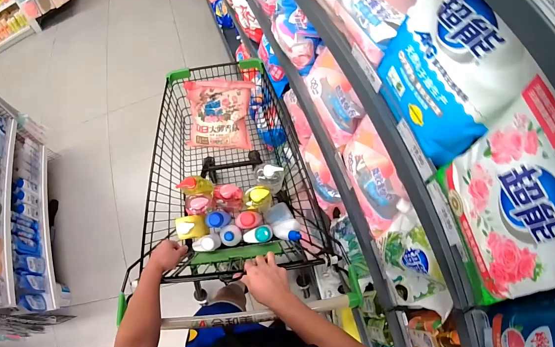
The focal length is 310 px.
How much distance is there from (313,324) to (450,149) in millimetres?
369

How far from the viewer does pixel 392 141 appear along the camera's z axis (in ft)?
1.590

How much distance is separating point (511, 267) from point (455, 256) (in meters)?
0.124

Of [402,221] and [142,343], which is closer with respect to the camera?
[142,343]

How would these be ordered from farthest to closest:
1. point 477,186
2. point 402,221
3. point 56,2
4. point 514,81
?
point 56,2 → point 402,221 → point 477,186 → point 514,81

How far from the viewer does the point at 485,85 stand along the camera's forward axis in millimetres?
291

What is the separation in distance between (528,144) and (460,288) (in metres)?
0.247

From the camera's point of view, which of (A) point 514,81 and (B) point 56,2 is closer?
(A) point 514,81

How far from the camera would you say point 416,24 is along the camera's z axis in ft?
1.217

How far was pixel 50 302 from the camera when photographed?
3.589ft

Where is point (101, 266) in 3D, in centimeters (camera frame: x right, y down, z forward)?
(-92.2, 49.7, 137.0)

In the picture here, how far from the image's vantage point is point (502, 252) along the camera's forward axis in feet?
0.950

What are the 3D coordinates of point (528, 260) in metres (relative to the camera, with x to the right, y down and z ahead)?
(0.295, 0.096, 0.254)

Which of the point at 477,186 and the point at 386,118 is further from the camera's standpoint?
the point at 386,118

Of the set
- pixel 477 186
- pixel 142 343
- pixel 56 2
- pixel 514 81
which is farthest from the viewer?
pixel 56 2

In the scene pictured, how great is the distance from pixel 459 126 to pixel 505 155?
0.304 ft

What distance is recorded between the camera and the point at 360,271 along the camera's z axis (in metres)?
0.838

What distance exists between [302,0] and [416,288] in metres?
0.658

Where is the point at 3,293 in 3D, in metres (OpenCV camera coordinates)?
(-1.079, 0.485, 0.777)

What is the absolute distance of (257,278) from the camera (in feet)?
1.920

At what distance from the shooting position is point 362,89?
53.0 centimetres

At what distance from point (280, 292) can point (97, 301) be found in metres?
1.255

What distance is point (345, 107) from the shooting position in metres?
0.708
